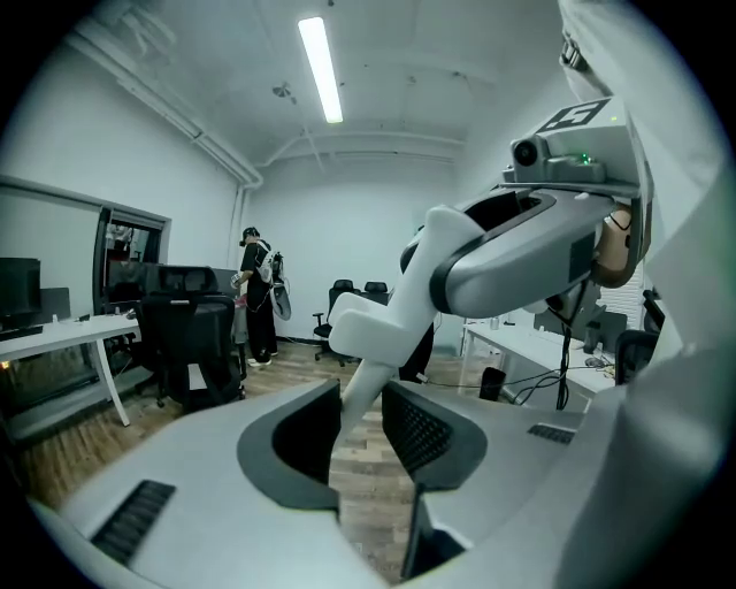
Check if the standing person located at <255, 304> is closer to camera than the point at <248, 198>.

yes

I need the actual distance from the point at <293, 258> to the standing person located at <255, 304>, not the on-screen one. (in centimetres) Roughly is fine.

My estimate is 110 cm.

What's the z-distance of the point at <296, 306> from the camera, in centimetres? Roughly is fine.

Roughly 283 cm from the viewpoint.

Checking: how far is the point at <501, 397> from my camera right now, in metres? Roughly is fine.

Approximately 1.41 m.

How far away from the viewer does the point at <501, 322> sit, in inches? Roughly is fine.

Somewhere near 60 in.

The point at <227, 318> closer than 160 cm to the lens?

yes

